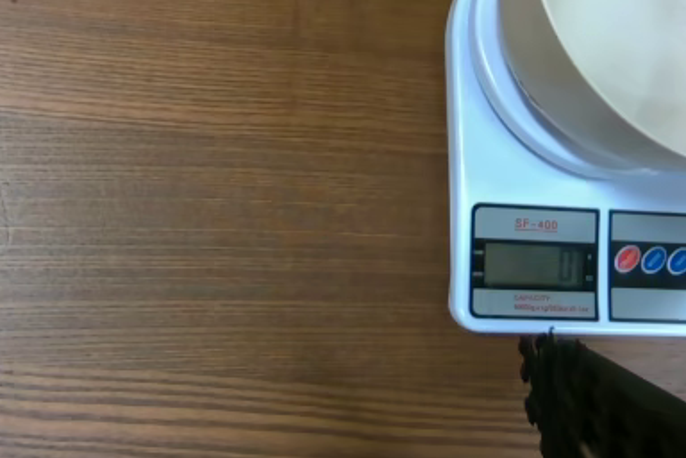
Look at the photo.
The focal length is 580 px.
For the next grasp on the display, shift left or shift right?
right

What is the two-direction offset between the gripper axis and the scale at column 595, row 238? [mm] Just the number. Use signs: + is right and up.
[162, -90]

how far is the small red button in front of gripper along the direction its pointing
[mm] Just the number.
167

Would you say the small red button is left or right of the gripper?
right

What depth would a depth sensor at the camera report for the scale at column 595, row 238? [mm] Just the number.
288

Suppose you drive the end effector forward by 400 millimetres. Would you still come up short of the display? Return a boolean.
false

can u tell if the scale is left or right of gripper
right

